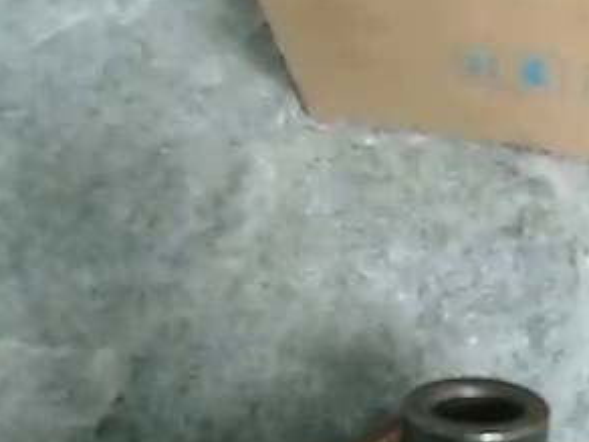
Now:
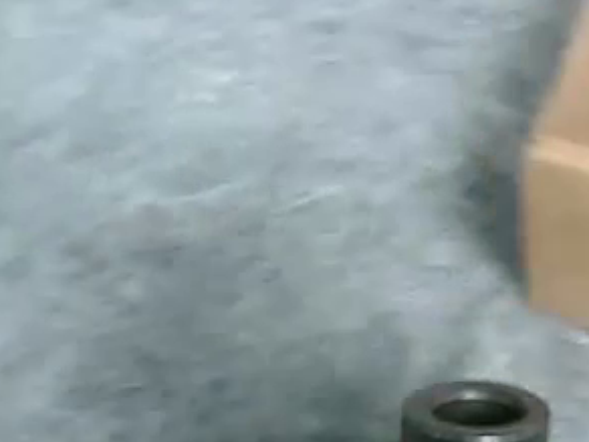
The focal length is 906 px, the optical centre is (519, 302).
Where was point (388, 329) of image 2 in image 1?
[161, 163]
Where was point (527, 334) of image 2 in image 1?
[308, 143]
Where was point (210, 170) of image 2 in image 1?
out of view
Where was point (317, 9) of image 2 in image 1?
out of view
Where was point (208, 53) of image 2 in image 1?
out of view
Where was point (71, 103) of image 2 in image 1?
out of view
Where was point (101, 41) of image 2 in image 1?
out of view
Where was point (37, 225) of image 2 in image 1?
out of view
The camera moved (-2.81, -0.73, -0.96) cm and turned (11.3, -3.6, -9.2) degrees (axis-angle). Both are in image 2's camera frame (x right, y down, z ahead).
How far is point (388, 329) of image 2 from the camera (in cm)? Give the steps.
In image 1: (161, 163)
Lens distortion: small
Corrected for the turn = (161, 163) rotated by (-11.3, 3.6, 9.2) degrees = (242, 294)
Parallax in x = 242 - 388 = -146 px
Pixels from centre = 242 - 519 = -277 px
Depth = (focal length × move right - pixels from centre × move ahead) / parallax = (906 × (-2.81) - (-277) × (-0.96)) / (-146) = (-2545.86 - 265.92) / (-146) = -2811.78 / (-146) = 19.3 cm
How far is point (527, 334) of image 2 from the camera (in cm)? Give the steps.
In image 1: (308, 143)
Lens distortion: small
Corrected for the turn = (308, 143) rotated by (-11.3, 3.6, 9.2) degrees = (383, 297)
Parallax in x = 383 - 527 = -144 px
Pixels from centre = 383 - 519 = -136 px
Depth = (focal length × move right - pixels from centre × move ahead) / parallax = (906 × (-2.81) - (-136) × (-0.96)) / (-144) = (-2545.86 - 130.56) / (-144) = -2676.42 / (-144) = 18.6 cm
